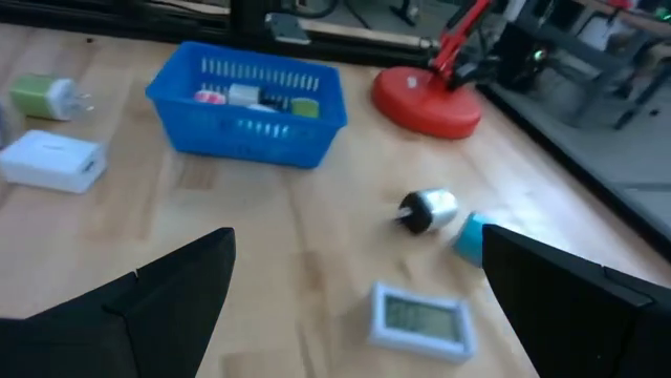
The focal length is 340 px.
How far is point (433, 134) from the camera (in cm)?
40.6
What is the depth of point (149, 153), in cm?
28.2
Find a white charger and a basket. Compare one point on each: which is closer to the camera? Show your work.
White charger: at (49, 161), depth: about 22.4 cm
Basket: at (211, 129), depth: about 27.2 cm
Depths: 22.4 < 27.2
Closer to the camera: white charger
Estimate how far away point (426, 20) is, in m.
4.091
